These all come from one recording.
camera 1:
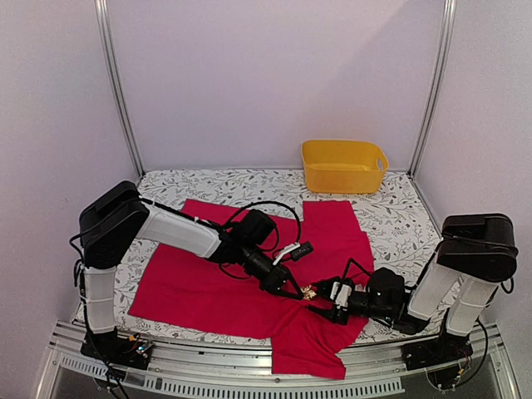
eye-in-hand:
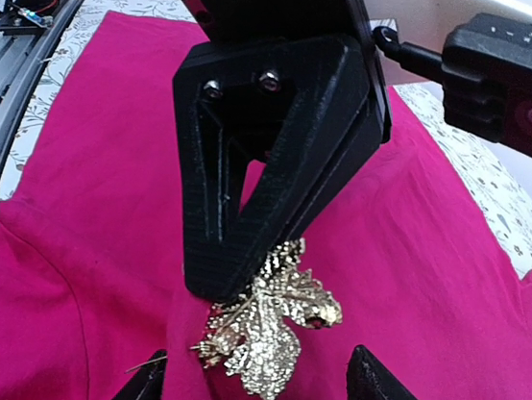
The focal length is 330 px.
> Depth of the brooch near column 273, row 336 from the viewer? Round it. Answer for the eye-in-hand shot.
around 0.07 m
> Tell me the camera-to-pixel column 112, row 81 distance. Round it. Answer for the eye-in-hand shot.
around 0.25 m
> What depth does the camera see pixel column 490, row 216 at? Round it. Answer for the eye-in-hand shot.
around 0.33 m
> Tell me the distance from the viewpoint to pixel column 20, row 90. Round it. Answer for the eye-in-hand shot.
around 0.21 m
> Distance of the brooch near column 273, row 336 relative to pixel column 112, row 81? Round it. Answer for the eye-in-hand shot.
around 0.26 m
